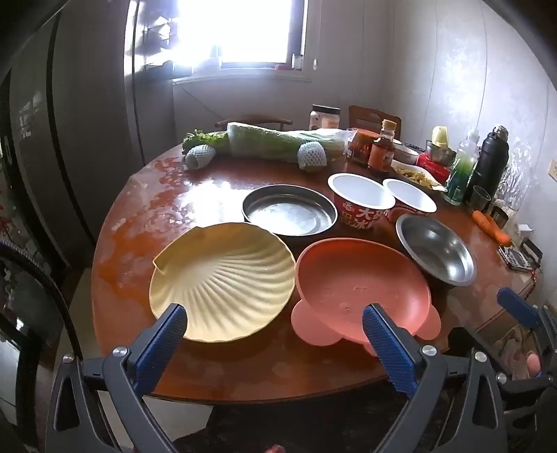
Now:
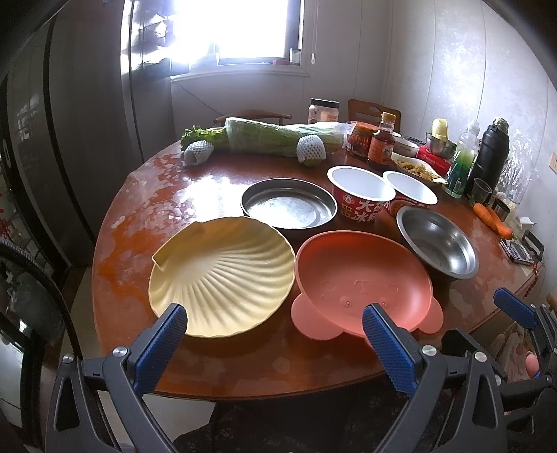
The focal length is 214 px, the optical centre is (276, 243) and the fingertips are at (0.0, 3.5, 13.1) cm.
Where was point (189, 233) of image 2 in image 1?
[189, 238]
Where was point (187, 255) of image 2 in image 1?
[187, 259]
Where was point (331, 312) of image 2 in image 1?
[331, 318]
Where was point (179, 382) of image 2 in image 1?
[178, 385]
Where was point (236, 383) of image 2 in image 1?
[236, 387]
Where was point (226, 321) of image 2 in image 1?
[227, 326]
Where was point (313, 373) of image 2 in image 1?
[313, 377]
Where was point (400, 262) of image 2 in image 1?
[399, 270]
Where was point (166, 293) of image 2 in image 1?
[166, 296]
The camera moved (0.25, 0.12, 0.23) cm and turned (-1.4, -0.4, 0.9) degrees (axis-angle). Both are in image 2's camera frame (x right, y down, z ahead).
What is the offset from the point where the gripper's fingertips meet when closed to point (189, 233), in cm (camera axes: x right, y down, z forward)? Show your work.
In image 1: (189, 238)
Lens distortion: small
With the camera's turn undone = (189, 238) rotated by (1.4, 0.4, -0.9) degrees = (191, 234)
Parallax in x = 191 - 189 = 2 px, too small to triangulate
Depth by eye ≈ 23.2 cm
Right of the camera ≈ -10.1 cm
Down from the camera ≈ -1.1 cm
From the fingertips = (right, down, depth) - fingertips = (-10.1, -1.1, 23.2) - (0.0, 3.5, 13.1) = (-10.1, -4.6, 10.1) cm
Between the fingers? no
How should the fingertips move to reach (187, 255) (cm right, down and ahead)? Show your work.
In image 1: (187, 259)
Lens distortion: small
With the camera's turn undone = (187, 259) rotated by (1.4, 0.4, -0.9) degrees = (189, 255)
Parallax in x = 189 - 187 = 2 px, too small to triangulate
Depth by eye ≈ 22.5 cm
Right of the camera ≈ -10.1 cm
Down from the camera ≈ 1.4 cm
From the fingertips = (right, down, depth) - fingertips = (-10.1, 1.4, 22.5) - (0.0, 3.5, 13.1) = (-10.1, -2.1, 9.4) cm
Between the fingers? no
